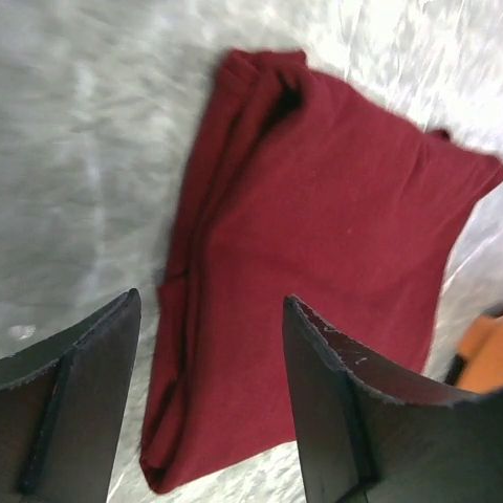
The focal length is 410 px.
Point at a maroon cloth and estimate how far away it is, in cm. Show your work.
Position in the image: (318, 198)
Endpoints: (211, 471), (370, 103)
Span in the image = sqrt((370 - 211)**2 + (471 - 103)**2) = 401 px
True span ~ 19.6 cm
Depth = focal length * true span / span in the image = 410 * 19.6 / 401 = 20.0 cm
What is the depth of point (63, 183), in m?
0.135
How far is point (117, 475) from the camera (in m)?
0.209
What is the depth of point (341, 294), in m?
0.250
